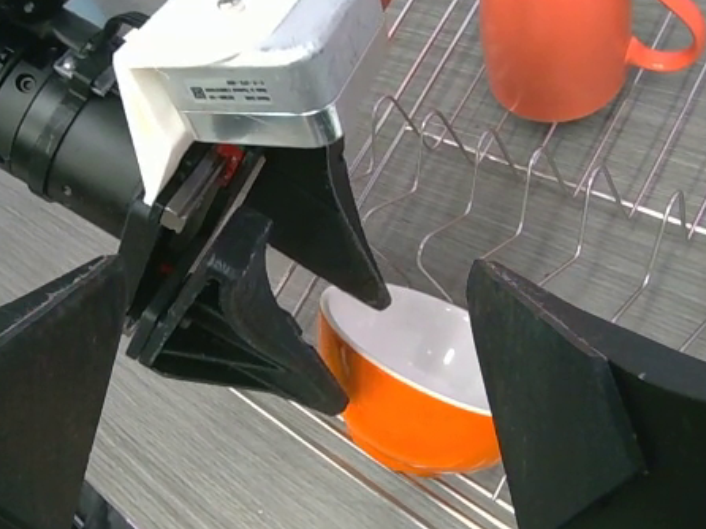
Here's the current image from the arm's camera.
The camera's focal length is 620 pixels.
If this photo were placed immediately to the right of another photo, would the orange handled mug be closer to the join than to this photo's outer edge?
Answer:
no
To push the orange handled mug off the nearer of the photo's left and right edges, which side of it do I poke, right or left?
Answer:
left
